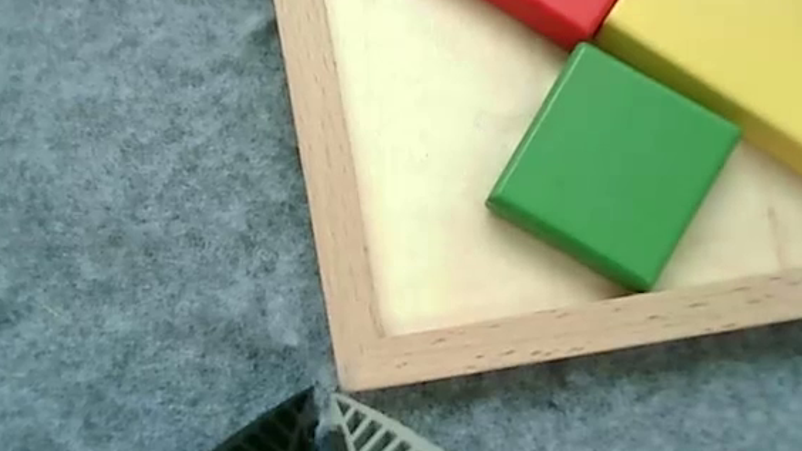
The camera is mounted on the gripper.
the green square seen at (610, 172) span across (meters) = 0.033
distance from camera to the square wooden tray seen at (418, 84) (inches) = 5.2
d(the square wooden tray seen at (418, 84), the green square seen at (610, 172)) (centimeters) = 4.2
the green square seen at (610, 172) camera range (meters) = 0.118
